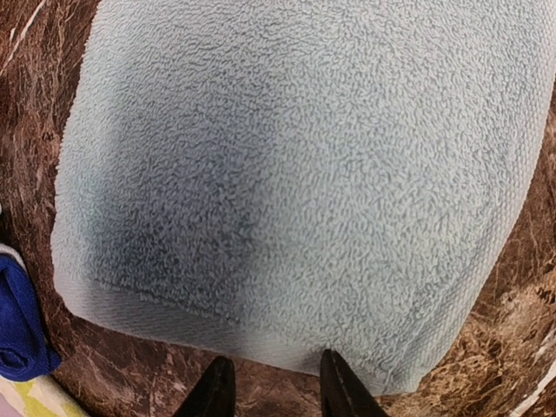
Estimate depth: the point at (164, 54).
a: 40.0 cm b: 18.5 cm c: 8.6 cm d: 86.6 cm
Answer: c
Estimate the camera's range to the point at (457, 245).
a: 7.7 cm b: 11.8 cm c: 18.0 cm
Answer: a
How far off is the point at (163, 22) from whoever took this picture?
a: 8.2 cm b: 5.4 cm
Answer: a
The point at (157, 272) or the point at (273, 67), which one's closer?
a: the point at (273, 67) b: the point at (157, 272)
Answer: a
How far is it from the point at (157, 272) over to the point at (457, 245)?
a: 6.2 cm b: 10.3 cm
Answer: b
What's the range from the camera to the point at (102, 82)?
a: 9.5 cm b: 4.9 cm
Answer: a
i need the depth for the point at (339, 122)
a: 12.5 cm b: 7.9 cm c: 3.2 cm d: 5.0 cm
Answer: b
